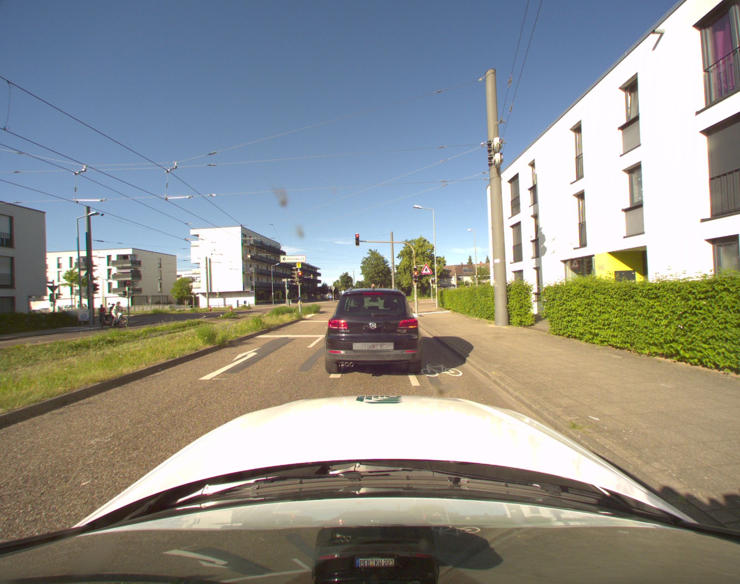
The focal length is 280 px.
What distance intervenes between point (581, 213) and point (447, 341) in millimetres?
9182

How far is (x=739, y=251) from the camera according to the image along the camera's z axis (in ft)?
21.7

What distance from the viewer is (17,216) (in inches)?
804

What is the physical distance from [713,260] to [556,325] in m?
4.09

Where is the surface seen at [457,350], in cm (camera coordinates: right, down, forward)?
(201, 146, 678)

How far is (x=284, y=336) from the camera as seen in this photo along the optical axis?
10206mm

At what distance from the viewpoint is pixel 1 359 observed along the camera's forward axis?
781 cm

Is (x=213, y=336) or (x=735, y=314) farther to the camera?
(x=213, y=336)

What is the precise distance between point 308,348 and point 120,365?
13.1ft

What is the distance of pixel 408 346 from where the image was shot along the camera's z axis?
4.84 meters

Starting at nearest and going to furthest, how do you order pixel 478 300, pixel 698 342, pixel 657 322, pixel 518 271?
pixel 698 342 → pixel 657 322 → pixel 478 300 → pixel 518 271

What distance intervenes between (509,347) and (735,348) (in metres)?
3.43

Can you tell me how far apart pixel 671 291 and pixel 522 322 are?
5738 millimetres

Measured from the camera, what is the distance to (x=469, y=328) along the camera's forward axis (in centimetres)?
1056

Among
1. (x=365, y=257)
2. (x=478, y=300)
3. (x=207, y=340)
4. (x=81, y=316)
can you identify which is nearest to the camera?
(x=207, y=340)

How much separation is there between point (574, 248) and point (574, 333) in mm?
6234

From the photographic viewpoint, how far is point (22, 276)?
2053cm

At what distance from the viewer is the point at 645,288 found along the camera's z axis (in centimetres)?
541

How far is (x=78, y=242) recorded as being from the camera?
21641 mm

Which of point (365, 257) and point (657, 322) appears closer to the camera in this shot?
point (657, 322)

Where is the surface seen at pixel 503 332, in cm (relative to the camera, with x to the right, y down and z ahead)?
(419, 135, 902)

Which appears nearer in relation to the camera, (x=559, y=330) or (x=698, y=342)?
(x=698, y=342)

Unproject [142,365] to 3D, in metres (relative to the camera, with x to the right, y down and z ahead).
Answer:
(-4.72, 1.51, 5.63)
